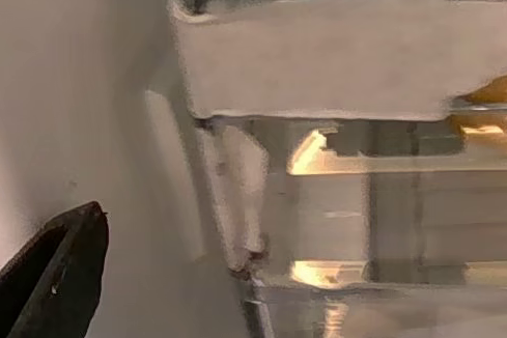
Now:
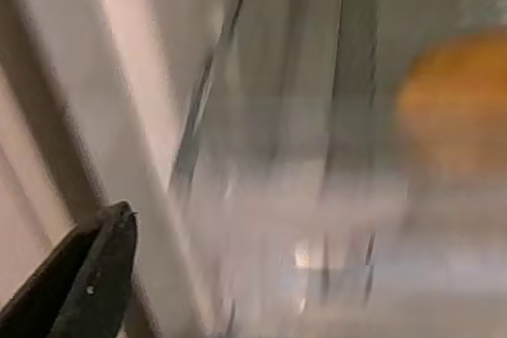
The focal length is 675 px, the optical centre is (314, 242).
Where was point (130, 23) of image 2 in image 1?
out of view
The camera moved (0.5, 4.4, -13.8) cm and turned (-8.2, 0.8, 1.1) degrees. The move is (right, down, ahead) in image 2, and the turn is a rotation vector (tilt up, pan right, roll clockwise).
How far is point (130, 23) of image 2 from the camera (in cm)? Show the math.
Same point in image 1: out of view, so can't triangulate
Estimated depth ≈ 23.5 cm
